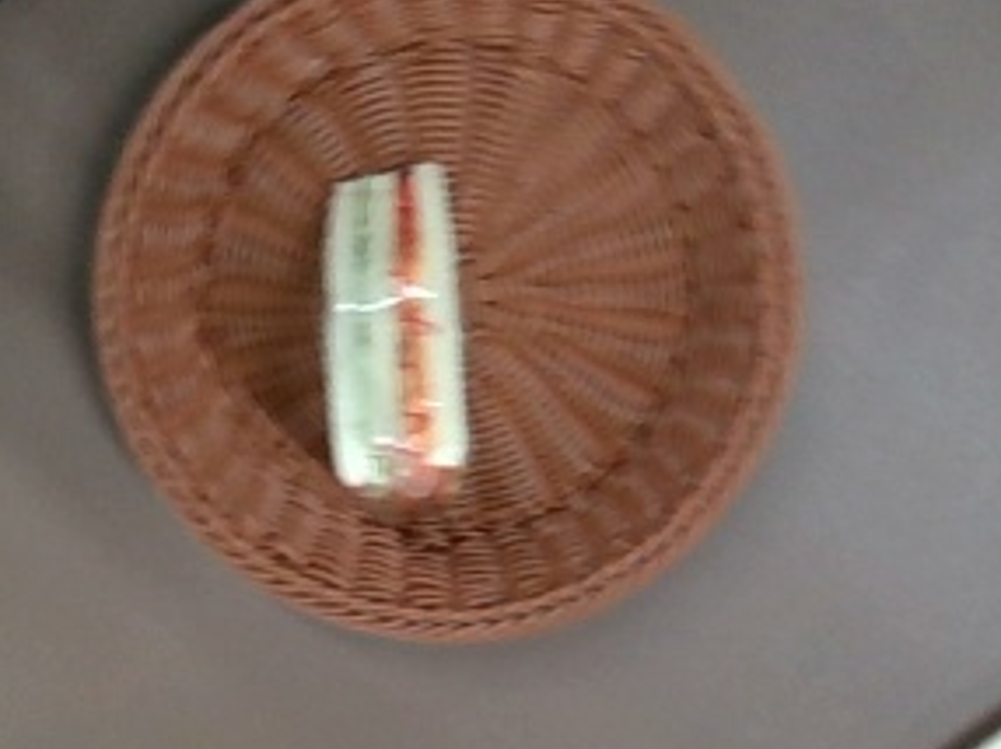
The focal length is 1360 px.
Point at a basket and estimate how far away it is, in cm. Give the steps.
Pixel: (645, 260)
Edges: (197, 40), (695, 537)
Span in the image = sqrt((695 - 197)^2 + (537 - 40)^2) = 704 px
Real span ≈ 29.4 cm
Distance = focal length * real span / span in the image = 1360 * 29.4 / 704 = 56.8 cm
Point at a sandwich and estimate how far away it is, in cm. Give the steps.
Pixel: (397, 327)
Edges: (324, 338), (464, 329)
Span in the image = sqrt((464 - 324)^2 + (338 - 329)^2) = 140 px
Real span ≈ 5.6 cm
Distance = focal length * real span / span in the image = 1360 * 5.6 / 140 = 54.4 cm
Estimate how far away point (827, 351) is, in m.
0.620
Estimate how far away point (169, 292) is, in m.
0.597
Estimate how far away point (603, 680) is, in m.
0.663
